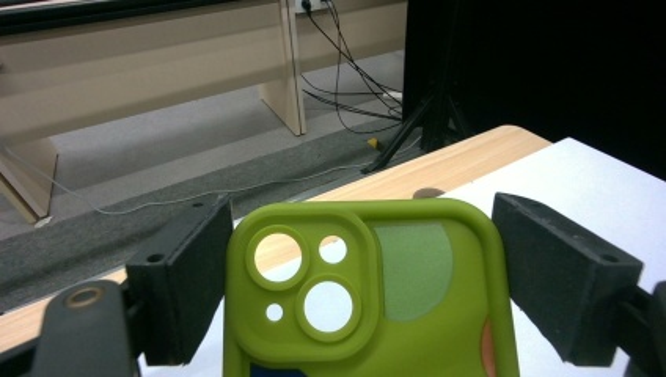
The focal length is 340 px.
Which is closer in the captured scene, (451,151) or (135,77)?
(451,151)

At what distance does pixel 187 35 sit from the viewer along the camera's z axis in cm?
133.7

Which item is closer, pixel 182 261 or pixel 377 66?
pixel 182 261

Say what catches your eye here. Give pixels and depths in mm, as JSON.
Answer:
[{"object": "case", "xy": [369, 299], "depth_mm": 84}]

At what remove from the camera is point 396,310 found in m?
0.085

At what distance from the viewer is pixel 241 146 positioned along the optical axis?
177.8cm

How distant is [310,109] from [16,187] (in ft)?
4.575

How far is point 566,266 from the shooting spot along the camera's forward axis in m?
0.068

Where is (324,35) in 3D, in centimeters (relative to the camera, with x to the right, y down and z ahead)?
(-3.6, -69.6, 153.4)

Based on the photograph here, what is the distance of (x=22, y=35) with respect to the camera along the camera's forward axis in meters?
1.108

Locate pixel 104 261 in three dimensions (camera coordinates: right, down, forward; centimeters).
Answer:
(-84.4, 26.7, 125.3)

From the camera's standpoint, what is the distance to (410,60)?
1.310m

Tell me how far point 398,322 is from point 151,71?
1.553 meters

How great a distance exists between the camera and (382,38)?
5.734 ft

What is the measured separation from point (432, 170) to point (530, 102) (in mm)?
898

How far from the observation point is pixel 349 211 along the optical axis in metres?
0.088

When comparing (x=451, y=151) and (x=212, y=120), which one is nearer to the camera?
(x=451, y=151)

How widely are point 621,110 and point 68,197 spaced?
2.104 meters
